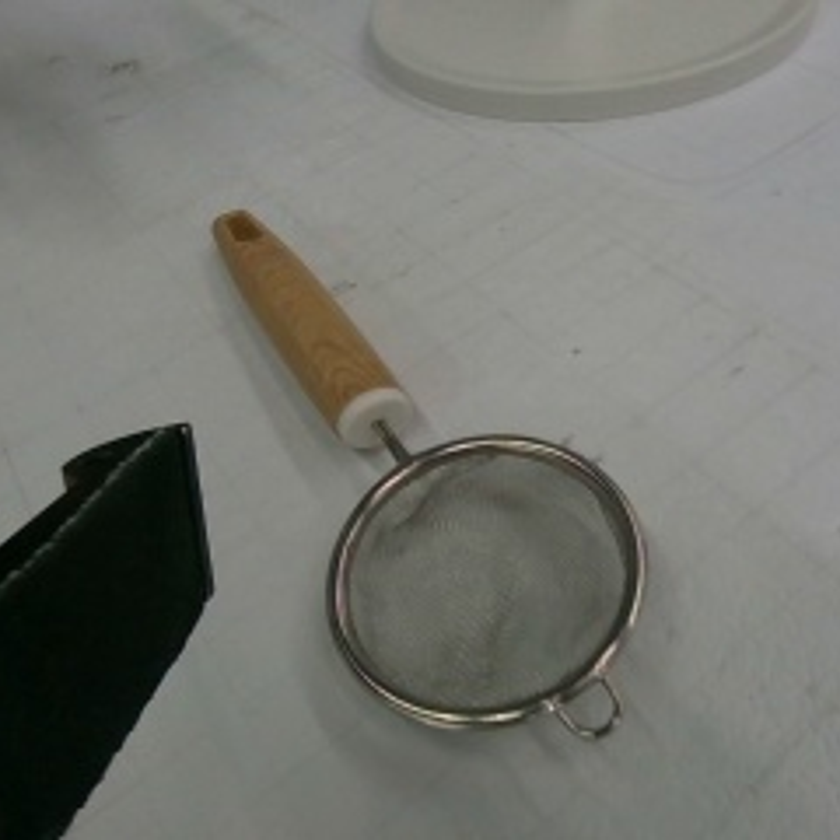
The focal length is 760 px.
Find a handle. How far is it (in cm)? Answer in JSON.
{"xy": [337, 365], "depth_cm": 20.0}
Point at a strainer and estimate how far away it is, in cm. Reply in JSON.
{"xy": [484, 572], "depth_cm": 17.7}
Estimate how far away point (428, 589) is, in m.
0.18
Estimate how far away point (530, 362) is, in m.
0.22
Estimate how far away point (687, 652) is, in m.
0.16
